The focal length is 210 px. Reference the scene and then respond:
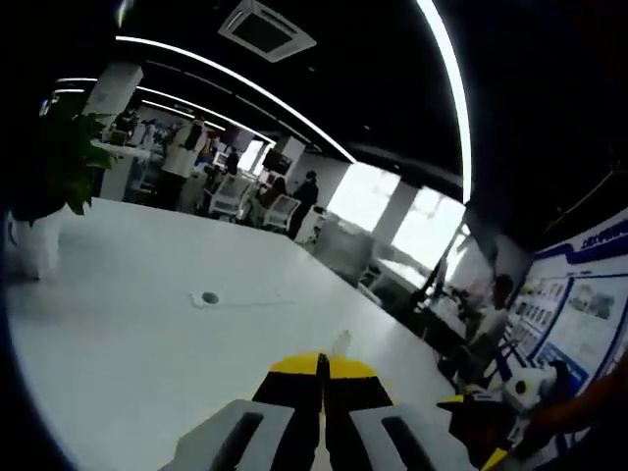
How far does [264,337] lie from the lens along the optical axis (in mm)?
399

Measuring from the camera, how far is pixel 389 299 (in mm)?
2273

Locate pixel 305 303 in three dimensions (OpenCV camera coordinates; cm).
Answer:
(-5.8, 14.3, 61.8)

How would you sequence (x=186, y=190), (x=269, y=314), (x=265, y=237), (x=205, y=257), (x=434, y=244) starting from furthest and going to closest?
(x=434, y=244) > (x=186, y=190) > (x=265, y=237) > (x=205, y=257) > (x=269, y=314)

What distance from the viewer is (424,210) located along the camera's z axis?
14.404ft

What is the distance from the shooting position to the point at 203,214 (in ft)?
7.643

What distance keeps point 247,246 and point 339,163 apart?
5.582 m

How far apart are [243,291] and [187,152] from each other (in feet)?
7.198

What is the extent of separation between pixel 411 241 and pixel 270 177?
3318 millimetres

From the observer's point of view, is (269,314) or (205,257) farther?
(205,257)

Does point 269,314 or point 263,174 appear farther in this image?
point 263,174

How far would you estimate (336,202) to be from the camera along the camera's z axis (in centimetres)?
566.4

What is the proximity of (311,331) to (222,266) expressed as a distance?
0.320 metres

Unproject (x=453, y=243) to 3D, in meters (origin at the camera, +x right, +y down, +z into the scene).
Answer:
(0.665, -0.066, 0.925)

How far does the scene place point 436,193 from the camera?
425.7 centimetres

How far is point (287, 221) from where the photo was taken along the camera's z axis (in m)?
3.250

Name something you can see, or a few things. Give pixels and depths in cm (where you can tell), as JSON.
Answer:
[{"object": "small round grommet", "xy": [210, 296], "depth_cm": 41.8}, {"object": "round white table", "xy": [147, 343]}]

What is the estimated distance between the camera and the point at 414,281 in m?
2.297
